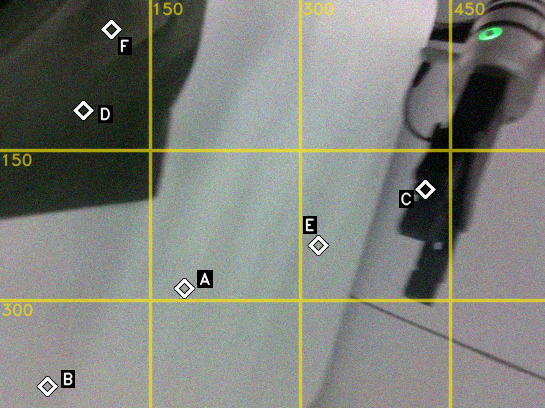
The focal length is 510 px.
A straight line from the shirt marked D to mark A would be 188 millimeters long.
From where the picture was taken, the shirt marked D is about 315 millimeters away.
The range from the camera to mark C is 309 millimeters.
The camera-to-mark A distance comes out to 444 millimeters.
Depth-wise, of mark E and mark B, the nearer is mark B.
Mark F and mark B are 238 millimeters apart.
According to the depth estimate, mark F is 315 millimeters from the camera.
